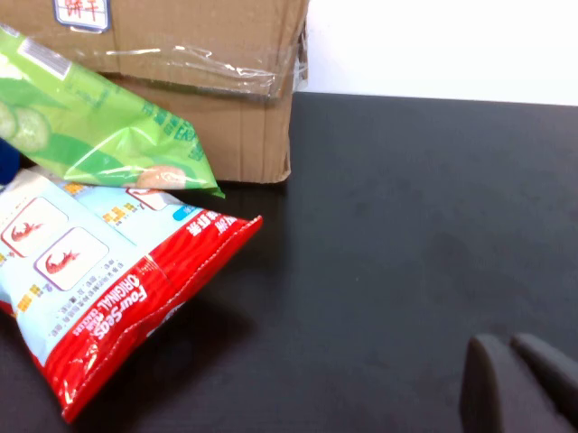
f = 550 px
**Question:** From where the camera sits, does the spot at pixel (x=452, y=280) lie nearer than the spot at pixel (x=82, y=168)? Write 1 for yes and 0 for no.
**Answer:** 0

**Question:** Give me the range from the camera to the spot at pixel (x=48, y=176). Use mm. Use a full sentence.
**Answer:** The spot at pixel (x=48, y=176) appears at a camera distance of 368 millimetres.

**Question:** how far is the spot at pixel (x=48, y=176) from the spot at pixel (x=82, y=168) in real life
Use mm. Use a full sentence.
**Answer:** The real-world distance between the spot at pixel (x=82, y=168) and the spot at pixel (x=48, y=176) is approximately 35 millimetres.

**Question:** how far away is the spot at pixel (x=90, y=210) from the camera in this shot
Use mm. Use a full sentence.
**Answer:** The z-distance from the camera to the spot at pixel (x=90, y=210) is 346 millimetres.

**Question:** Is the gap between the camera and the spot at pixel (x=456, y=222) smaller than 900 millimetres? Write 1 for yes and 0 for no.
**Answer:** 1

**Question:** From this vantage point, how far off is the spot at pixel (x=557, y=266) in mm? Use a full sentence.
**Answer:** From the lens, the spot at pixel (x=557, y=266) is about 428 millimetres away.

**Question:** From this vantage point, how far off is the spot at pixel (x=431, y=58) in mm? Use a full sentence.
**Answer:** The range from the camera to the spot at pixel (x=431, y=58) is 600 millimetres.

